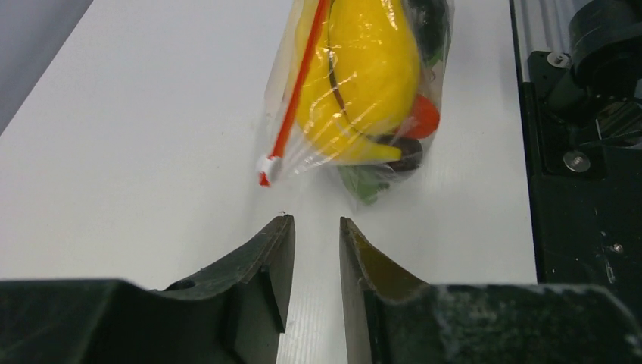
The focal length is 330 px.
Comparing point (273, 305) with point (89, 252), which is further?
point (89, 252)

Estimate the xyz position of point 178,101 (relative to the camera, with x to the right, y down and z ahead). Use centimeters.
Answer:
(-20.9, -11.9, 46.4)

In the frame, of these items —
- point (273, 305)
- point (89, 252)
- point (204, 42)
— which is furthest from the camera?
point (204, 42)

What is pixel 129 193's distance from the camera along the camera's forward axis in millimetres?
406

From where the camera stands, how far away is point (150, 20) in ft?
1.776

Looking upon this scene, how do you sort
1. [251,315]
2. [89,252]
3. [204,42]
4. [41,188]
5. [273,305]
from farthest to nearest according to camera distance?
1. [204,42]
2. [41,188]
3. [89,252]
4. [273,305]
5. [251,315]

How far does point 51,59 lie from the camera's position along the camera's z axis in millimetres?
514

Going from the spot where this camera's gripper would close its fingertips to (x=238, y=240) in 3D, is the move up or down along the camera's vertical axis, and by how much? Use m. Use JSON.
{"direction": "down", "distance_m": 0.045}

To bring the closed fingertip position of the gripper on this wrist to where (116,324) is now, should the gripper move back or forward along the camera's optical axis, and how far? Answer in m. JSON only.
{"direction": "back", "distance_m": 0.116}

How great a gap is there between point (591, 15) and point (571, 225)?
21.8cm

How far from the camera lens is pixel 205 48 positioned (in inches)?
20.02

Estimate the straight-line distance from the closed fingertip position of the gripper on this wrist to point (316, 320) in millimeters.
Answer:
223

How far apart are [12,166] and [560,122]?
28.02 inches

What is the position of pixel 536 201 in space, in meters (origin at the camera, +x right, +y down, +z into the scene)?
(0.245, 0.018, 0.379)

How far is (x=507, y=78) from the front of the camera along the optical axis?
1.514ft

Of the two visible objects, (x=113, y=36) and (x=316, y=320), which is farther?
(x=113, y=36)

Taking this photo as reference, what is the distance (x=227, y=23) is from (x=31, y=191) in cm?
36.5

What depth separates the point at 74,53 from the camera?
51.5cm

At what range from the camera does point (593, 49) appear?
315 millimetres

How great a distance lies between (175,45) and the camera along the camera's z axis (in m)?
0.514

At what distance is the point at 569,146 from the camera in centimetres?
39.8

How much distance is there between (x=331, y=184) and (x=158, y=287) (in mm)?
225

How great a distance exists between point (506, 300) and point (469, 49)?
1.770ft

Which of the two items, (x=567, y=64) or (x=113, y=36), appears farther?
(x=113, y=36)

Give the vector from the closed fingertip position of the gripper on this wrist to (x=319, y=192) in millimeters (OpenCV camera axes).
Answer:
(-3, -9, 247)

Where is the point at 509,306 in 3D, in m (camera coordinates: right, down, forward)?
(0.018, 0.012, 0.032)

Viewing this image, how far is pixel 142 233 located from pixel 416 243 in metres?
0.316
